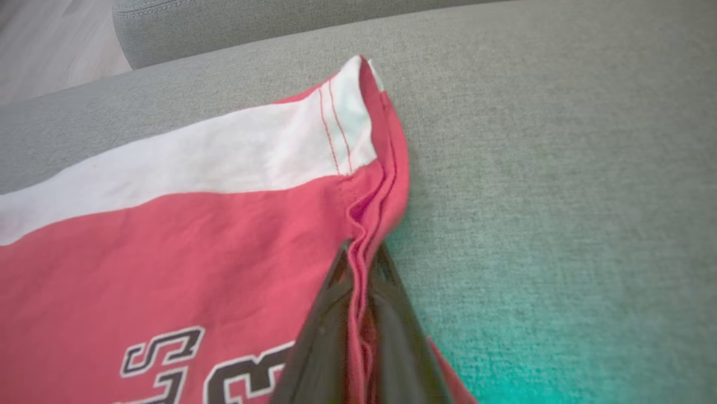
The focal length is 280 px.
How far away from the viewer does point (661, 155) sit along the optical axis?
94mm

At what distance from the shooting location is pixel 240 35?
323 millimetres

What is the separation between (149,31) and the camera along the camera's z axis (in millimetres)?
327
